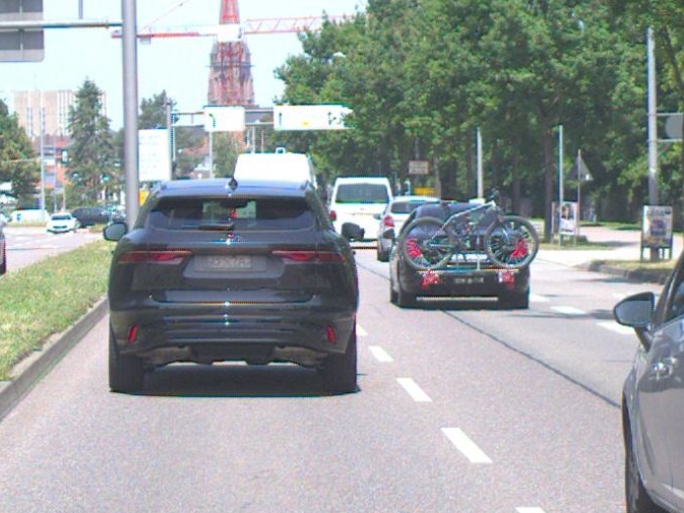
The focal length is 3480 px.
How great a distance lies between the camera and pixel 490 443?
71.6 ft

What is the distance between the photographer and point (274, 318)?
25.5m

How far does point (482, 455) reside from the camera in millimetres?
20512

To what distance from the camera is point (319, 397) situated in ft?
85.7

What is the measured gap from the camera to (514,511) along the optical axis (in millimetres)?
16956

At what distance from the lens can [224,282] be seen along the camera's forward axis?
25.5 metres

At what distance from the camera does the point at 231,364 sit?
26440 mm

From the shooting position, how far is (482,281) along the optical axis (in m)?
44.9
